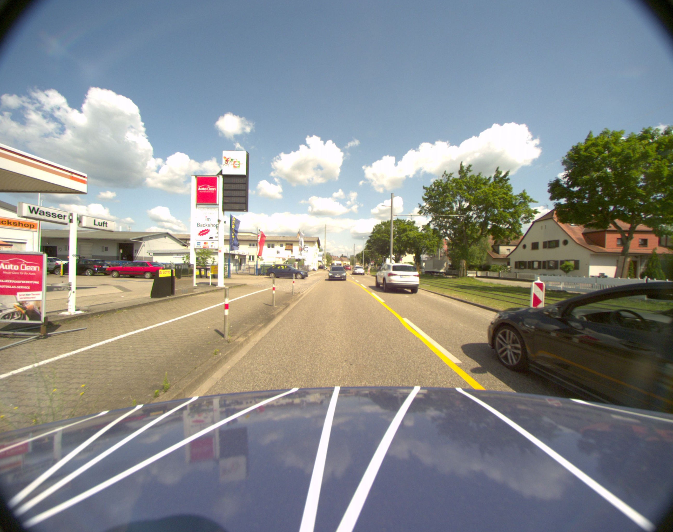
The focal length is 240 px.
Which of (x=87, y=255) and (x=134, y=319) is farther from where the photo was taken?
(x=87, y=255)

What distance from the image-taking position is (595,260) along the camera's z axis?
2744 centimetres

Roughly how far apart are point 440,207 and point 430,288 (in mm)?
16079

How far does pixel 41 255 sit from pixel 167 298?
18.7 m

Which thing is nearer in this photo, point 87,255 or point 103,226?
point 103,226

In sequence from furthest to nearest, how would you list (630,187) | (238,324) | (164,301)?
(630,187)
(164,301)
(238,324)

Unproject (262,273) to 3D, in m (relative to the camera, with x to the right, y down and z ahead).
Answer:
(-9.70, 0.56, 30.33)

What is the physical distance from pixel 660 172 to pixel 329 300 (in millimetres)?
16861

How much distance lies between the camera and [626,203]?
39.1ft

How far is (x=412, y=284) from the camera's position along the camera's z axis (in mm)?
11151

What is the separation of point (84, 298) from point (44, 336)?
22.6ft

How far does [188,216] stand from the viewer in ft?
40.7

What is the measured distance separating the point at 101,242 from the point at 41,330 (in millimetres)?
53335

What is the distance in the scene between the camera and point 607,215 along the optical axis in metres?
13.9

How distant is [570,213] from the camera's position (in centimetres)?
1441

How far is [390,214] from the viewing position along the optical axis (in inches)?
1094

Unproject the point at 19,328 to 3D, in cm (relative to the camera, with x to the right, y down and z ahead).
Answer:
(-536, 100, 397)

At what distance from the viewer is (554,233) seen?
32142 mm

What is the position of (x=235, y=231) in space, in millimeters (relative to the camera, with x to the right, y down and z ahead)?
(-9398, -3387, 21616)

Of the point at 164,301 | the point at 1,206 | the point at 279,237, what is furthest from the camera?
the point at 279,237

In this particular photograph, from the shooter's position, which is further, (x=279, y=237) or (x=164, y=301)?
(x=279, y=237)

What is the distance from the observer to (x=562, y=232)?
30934 millimetres

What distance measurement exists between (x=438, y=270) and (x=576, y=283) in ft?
76.6
